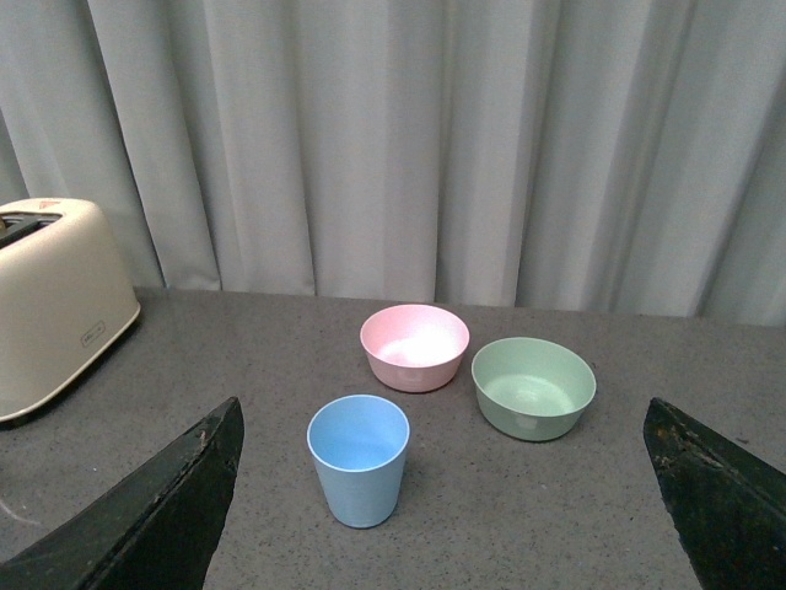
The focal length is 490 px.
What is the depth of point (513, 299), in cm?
69.6
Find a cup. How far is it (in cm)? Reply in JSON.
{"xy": [359, 435], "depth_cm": 41.1}
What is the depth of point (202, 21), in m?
0.541
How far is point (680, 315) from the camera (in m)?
0.673
